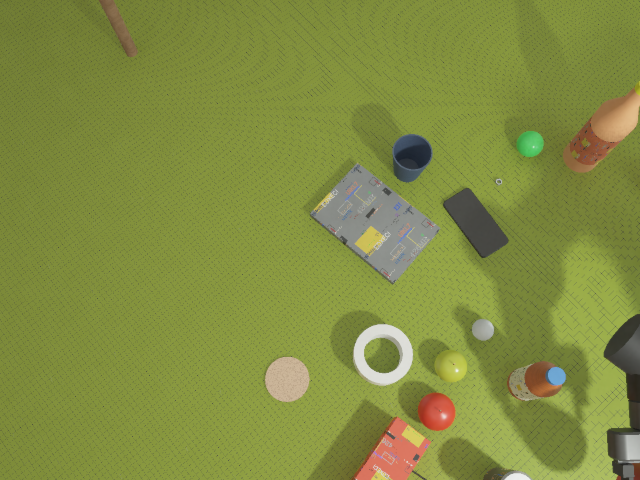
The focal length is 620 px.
Calculate the distance from the ball @ [530, 143] to the book @ [375, 223].
1. 0.26 meters 2. 0.38 meters 3. 0.77 meters 4. 0.54 meters
Answer: 2
Camera-to-book @ [375, 223] range?
1. 0.57 meters 2. 0.37 meters 3. 1.32 meters 4. 0.86 meters
Answer: 3
Find the distance between the surface at [391, 340] and the camera.
1. 3.60 meters 2. 2.13 meters 3. 0.74 meters 4. 1.26 meters
Answer: 4
